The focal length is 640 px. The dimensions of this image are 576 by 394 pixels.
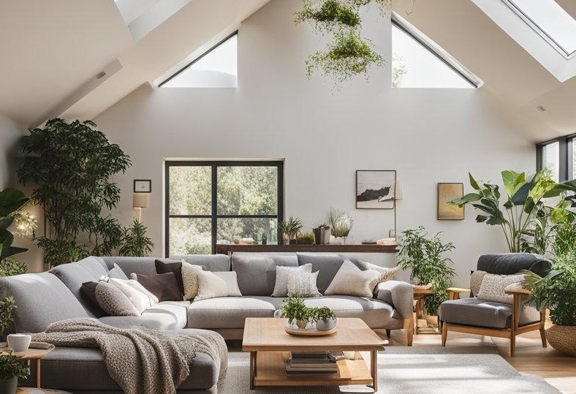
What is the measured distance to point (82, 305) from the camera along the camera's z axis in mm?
5104

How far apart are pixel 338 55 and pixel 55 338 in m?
3.84

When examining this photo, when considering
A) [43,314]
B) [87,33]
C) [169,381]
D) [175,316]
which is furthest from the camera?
[87,33]

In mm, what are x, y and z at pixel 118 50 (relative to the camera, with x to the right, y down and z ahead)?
(-1916, -1666, 7420)

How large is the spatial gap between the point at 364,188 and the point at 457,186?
1.38 meters

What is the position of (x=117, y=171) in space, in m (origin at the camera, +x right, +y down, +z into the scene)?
(-2.32, -0.35, 8.89)

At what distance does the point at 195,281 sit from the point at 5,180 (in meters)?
3.47

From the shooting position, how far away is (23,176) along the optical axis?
846 cm

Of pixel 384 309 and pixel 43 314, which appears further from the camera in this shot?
pixel 384 309

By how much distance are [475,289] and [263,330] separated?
2644mm

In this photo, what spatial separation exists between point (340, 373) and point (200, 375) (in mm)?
1477

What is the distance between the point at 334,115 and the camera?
9.40m

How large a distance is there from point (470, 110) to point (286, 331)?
5845 mm

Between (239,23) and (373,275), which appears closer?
(373,275)

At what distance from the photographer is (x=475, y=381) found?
4.78 meters

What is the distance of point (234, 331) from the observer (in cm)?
594

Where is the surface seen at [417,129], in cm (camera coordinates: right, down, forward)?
(191, -99, 942)

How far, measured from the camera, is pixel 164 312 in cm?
546

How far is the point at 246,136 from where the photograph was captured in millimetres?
9403

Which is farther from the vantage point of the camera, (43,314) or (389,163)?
(389,163)

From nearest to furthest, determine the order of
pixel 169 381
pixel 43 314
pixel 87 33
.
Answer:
pixel 169 381 < pixel 43 314 < pixel 87 33

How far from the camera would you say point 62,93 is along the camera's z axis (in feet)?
26.9

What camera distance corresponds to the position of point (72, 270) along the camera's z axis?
17.1ft
